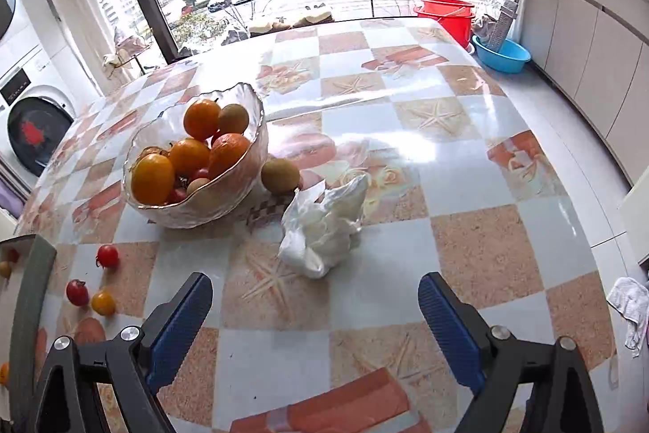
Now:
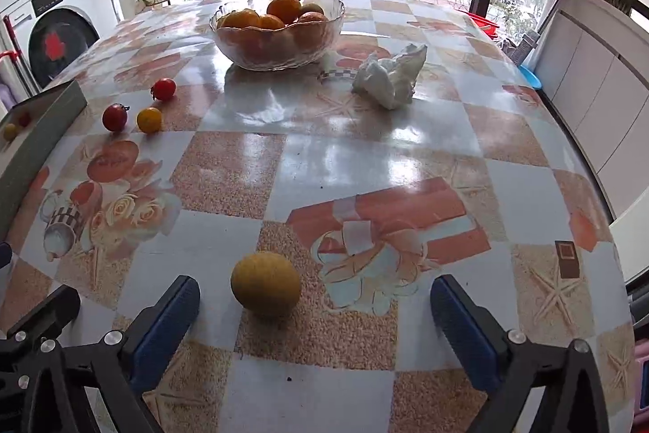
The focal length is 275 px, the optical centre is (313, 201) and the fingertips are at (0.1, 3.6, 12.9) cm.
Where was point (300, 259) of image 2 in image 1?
out of view
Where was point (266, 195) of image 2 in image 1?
[210, 404]
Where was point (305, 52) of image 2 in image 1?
[227, 196]
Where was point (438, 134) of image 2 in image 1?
[390, 295]
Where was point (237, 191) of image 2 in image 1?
[187, 397]
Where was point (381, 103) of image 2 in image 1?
[308, 275]
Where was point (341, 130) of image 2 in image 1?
[271, 317]
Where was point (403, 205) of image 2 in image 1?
[335, 412]
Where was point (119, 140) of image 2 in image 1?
[88, 316]
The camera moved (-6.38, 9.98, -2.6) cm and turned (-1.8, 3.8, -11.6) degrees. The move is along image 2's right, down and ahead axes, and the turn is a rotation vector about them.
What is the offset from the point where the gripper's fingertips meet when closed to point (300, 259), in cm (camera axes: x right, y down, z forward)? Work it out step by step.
Same point in image 1: out of view, so can't triangulate
Depth ≈ 12.1 cm
Right of the camera = (x − centre x) × depth ÷ focal length = (300 − 313) × 12.1 ÷ 275 = -0.6 cm
Down from the camera = (y − centre y) × depth ÷ focal length = (259 − 201) × 12.1 ÷ 275 = 2.6 cm
Offset = (right, down, depth) − fingertips = (-0.6, 2.6, 12.1) − (0.1, 3.6, 12.9) = (-0.7, -1.0, -0.8) cm
Between the fingers? maybe
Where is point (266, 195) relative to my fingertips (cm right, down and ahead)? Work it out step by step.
Same point in image 1: (210, 404)
Lens distortion: too large to triangulate
Depth ≈ 14.2 cm
Right of the camera = (x − centre x) × depth ÷ focal length = (266 − 313) × 14.2 ÷ 275 = -2.4 cm
Down from the camera = (y − centre y) × depth ÷ focal length = (195 − 201) × 14.2 ÷ 275 = -0.3 cm
Offset = (right, down, depth) − fingertips = (-2.4, -0.3, 14.2) − (0.1, 3.6, 12.9) = (-2.5, -3.9, 1.3) cm
Between the fingers? no
